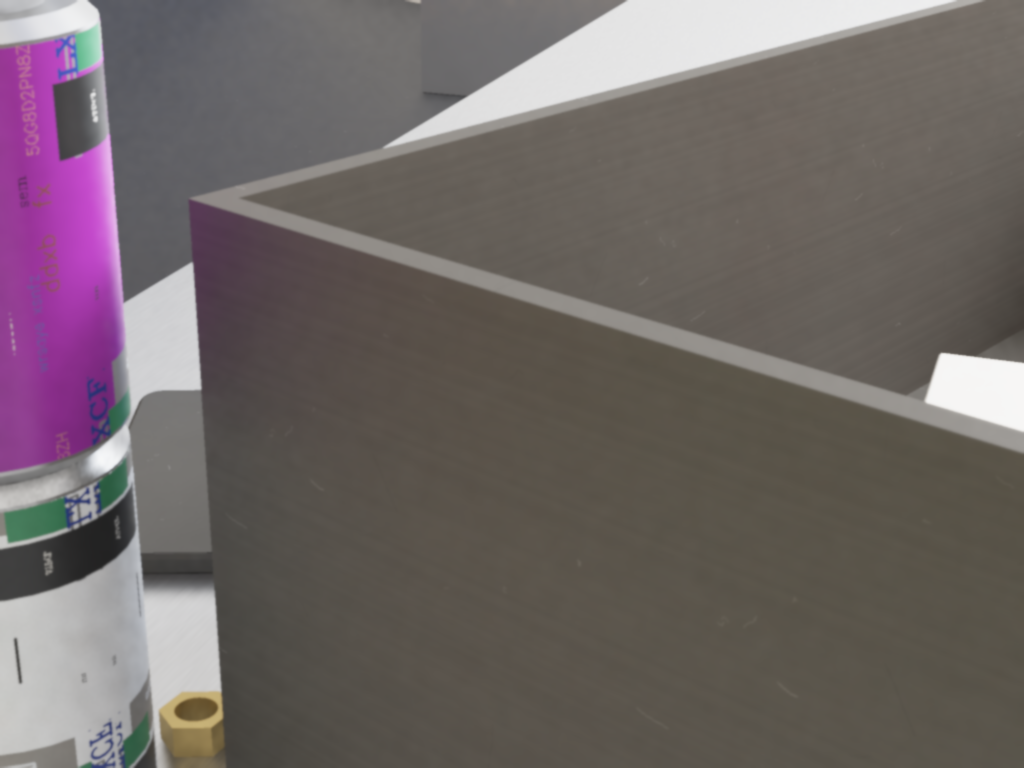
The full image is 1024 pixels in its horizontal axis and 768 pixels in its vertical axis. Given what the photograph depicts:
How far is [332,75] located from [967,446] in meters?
4.008

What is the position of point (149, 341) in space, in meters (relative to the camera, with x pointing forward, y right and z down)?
(0.805, -0.171, -0.020)

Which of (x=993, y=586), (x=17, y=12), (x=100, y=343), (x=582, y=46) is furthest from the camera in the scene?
(x=582, y=46)

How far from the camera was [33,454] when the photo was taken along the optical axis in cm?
40.8

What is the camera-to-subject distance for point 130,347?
79.8 centimetres

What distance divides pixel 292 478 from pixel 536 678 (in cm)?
8.5

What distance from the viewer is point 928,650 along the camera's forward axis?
31.4 centimetres

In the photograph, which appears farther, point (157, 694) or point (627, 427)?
point (157, 694)

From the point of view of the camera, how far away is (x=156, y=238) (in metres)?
2.966

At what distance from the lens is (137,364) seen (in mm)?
778

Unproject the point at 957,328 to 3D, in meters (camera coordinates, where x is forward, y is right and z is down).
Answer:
(0.766, 0.200, -0.025)

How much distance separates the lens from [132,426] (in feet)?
2.276

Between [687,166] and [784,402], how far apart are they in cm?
26.4

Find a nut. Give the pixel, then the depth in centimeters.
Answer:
(193, 724), 49.3 centimeters

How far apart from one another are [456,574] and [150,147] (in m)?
3.271

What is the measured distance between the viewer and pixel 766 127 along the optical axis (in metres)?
0.603

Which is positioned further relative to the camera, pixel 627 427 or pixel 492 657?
pixel 492 657

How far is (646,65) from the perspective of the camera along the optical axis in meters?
1.393
